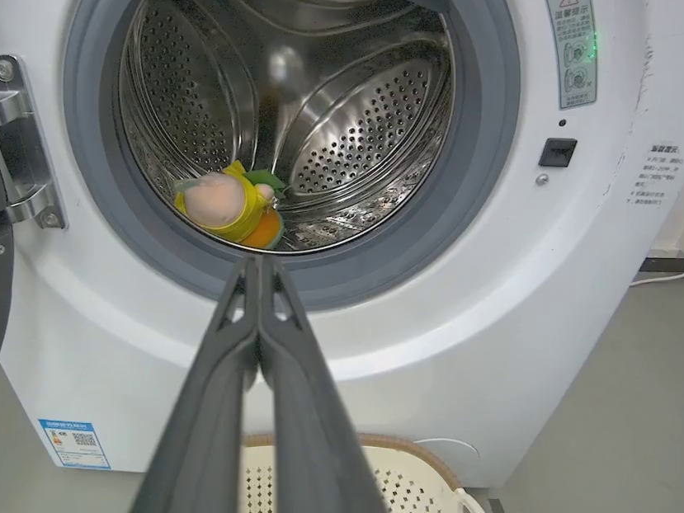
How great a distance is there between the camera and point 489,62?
287mm

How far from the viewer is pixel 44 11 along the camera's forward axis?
0.234m

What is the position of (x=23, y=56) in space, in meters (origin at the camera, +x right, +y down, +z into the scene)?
(-0.226, -0.144, 0.245)

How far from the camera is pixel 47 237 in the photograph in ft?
1.058

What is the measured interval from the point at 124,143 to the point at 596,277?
1.400ft

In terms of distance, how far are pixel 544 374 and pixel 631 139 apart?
9.50 inches

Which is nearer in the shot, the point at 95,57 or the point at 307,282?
the point at 95,57

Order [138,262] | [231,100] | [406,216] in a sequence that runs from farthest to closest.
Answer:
[231,100]
[406,216]
[138,262]

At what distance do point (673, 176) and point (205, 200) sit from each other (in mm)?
414

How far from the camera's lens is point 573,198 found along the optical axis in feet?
1.163

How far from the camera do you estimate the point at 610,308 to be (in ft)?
1.317

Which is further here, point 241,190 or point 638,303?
point 638,303

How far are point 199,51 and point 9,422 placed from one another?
2.149ft

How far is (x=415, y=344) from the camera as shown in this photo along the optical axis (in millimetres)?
423

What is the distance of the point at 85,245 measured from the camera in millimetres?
334

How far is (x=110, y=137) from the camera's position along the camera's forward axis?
0.301m

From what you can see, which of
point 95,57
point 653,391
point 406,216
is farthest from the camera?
point 653,391

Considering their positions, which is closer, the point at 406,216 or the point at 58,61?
the point at 58,61

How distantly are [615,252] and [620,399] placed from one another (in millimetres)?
530

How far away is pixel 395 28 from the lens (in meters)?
0.621

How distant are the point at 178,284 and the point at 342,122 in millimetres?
444

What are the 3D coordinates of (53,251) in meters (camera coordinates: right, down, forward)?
(-0.265, -0.003, 0.330)

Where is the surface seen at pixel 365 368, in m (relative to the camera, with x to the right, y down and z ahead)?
(0.022, 0.115, 0.427)
